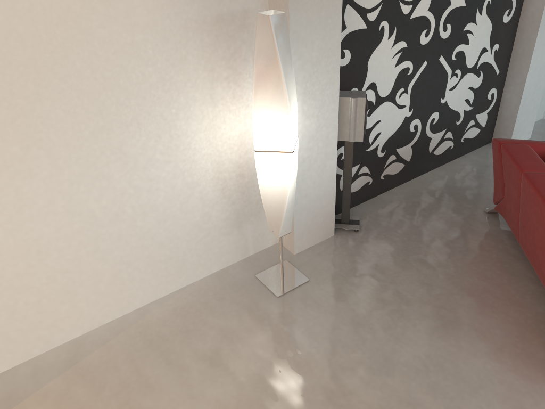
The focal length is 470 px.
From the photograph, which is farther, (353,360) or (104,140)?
(353,360)

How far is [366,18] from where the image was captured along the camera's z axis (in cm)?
326

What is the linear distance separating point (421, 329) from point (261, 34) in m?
1.97

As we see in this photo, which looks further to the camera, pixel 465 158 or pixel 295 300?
pixel 465 158

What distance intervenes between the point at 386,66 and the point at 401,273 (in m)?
1.55

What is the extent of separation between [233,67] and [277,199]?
32.7 inches

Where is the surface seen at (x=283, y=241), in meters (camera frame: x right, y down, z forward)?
(0.08, 0.29, 3.64)

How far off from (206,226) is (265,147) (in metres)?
0.81

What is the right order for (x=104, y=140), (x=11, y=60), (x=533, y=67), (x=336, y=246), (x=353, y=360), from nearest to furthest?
1. (x=11, y=60)
2. (x=104, y=140)
3. (x=353, y=360)
4. (x=336, y=246)
5. (x=533, y=67)

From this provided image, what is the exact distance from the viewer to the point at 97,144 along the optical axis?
252 cm

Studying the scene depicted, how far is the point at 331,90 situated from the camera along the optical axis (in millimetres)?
3076

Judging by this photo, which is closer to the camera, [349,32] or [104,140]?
[104,140]

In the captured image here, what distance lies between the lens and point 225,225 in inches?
130

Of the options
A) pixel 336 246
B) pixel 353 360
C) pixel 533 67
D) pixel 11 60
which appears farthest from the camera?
pixel 533 67

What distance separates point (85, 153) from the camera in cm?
250

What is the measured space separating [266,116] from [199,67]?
0.49 m

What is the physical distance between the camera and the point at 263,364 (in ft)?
8.96

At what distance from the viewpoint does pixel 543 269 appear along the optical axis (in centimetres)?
290

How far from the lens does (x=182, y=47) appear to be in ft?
8.43

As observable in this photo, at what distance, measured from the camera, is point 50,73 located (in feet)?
7.35

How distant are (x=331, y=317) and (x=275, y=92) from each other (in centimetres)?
145

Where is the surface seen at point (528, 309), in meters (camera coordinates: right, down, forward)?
(1.63, 0.67, 3.01)

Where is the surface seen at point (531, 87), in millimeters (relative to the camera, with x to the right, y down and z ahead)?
(2538, -1143, 4617)
